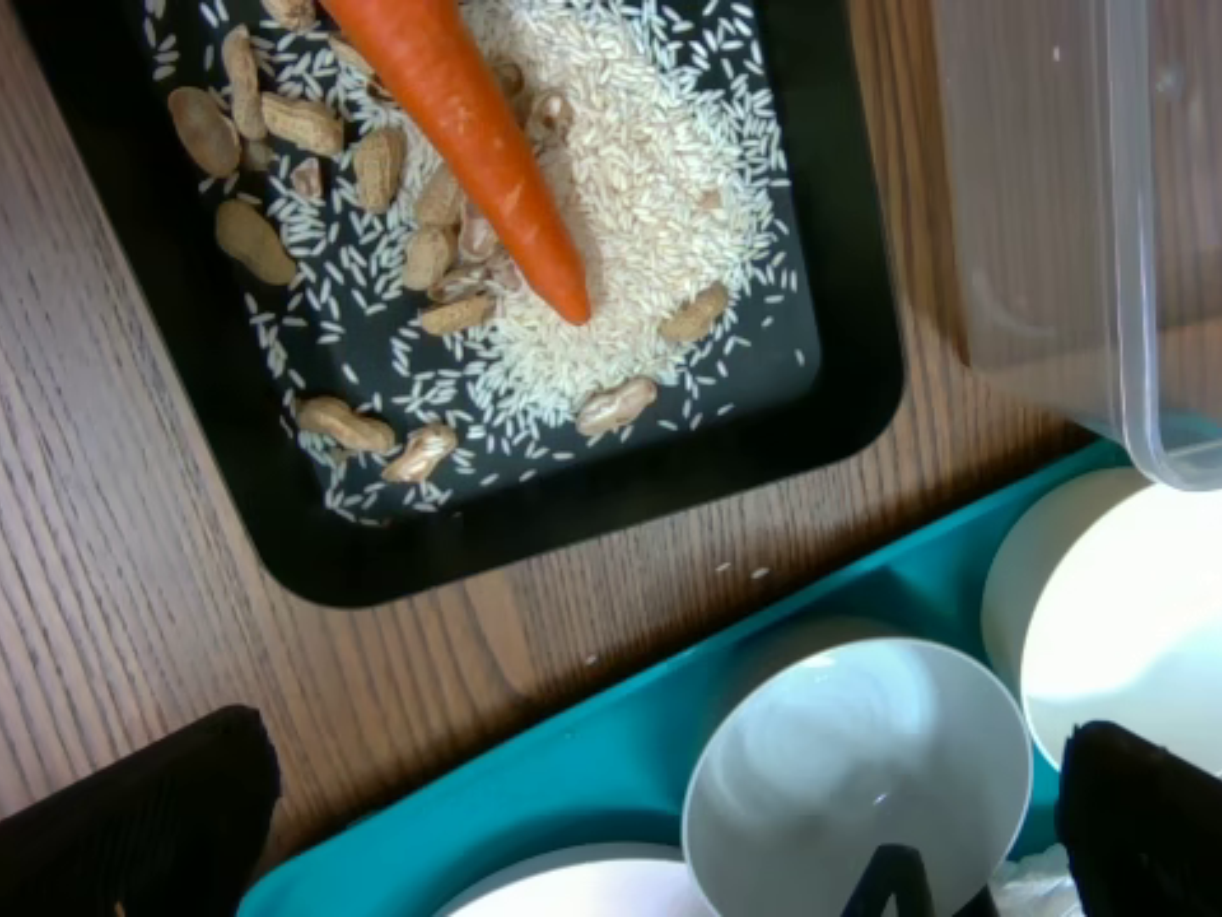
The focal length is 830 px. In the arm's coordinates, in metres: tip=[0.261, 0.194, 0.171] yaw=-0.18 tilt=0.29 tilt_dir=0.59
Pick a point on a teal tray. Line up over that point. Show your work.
Teal tray: at (584, 780)
Going straight down, the gripper lands at: (552, 427)
Error right in the picture: about 0.008 m
Error up in the picture: about -0.131 m
Picture right, in the arm's axes = (cos(yaw), sin(yaw)) = (cos(-0.18), sin(-0.18)) = (0.984, -0.179)
Picture up, in the arm's axes = (-sin(yaw), cos(yaw)) = (0.179, 0.984)
Move = error right * picture right + error up * picture up = 0.008 * (0.984, -0.179) + (-0.131) * (0.179, 0.984) = (-0.016, -0.130) m
New position = tip + move = (0.261, 0.194) + (-0.016, -0.130) = (0.245, 0.064) m
Length of the move = sqrt((-0.016)^2 + (-0.130)^2) = 0.131 m
Lined up already (within 0.02 m)? 0.131 >= 0.02, so no
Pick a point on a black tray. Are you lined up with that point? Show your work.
Black tray: at (352, 564)
Going straight down, the gripper lands at: (552, 427)
Error right in the picture: about -0.062 m
Error up in the picture: about -0.036 m
Picture right, in the arm's axes = (cos(yaw), sin(yaw)) = (cos(-0.18), sin(-0.18)) = (0.984, -0.179)
Picture up, in the arm's axes = (-sin(yaw), cos(yaw)) = (0.179, 0.984)
Move = error right * picture right + error up * picture up = -0.062 * (0.984, -0.179) + (-0.036) * (0.179, 0.984) = (-0.067, -0.024) m
New position = tip + move = (0.261, 0.194) + (-0.067, -0.024) = (0.194, 0.170) m
Length of the move = sqrt((-0.067)^2 + (-0.024)^2) = 0.071 m
Lined up (within 0.02 m)? 0.071 >= 0.02, so no
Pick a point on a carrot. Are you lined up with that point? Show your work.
Carrot: at (408, 36)
Going straight down, the gripper lands at: (552, 427)
Error right in the picture: about -0.034 m
Error up in the picture: about 0.105 m
Picture right, in the arm's axes = (cos(yaw), sin(yaw)) = (cos(-0.18), sin(-0.18)) = (0.984, -0.179)
Picture up, in the arm's axes = (-sin(yaw), cos(yaw)) = (0.179, 0.984)
Move = error right * picture right + error up * picture up = -0.034 * (0.984, -0.179) + 0.105 * (0.179, 0.984) = (-0.015, 0.109) m
New position = tip + move = (0.261, 0.194) + (-0.015, 0.109) = (0.246, 0.303) m
Length of the move = sqrt((-0.015)^2 + 0.109^2) = 0.110 m
Lined up (within 0.02 m)? 0.110 >= 0.02, so no
